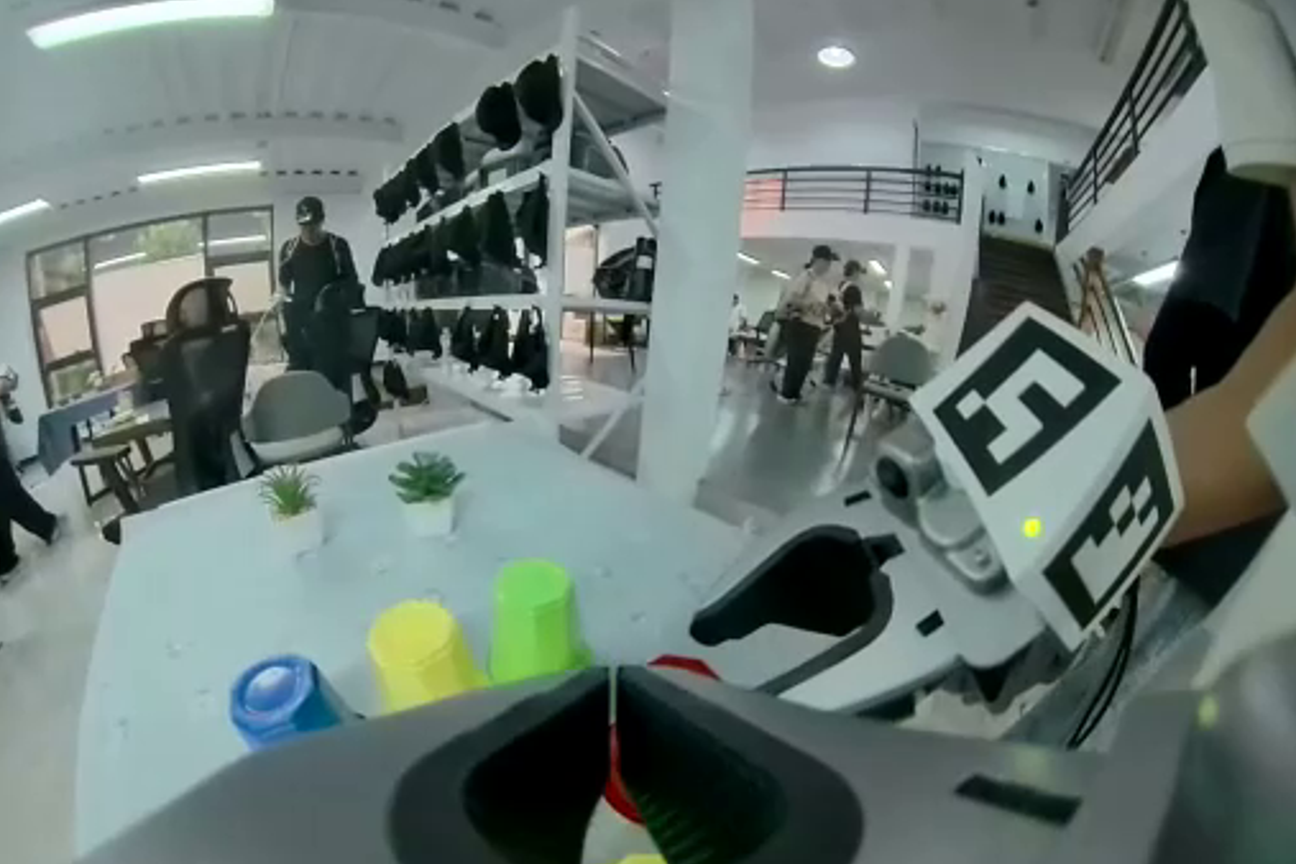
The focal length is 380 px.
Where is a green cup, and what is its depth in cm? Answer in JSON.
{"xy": [535, 601], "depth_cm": 21.2}
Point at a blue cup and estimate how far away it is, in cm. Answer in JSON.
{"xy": [279, 701], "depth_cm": 12.9}
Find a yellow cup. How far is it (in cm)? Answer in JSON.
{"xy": [415, 642], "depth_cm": 17.7}
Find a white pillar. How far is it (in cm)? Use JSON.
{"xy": [704, 279], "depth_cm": 126.6}
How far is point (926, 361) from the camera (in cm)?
189.3
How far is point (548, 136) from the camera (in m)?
1.100
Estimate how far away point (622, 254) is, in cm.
145.9
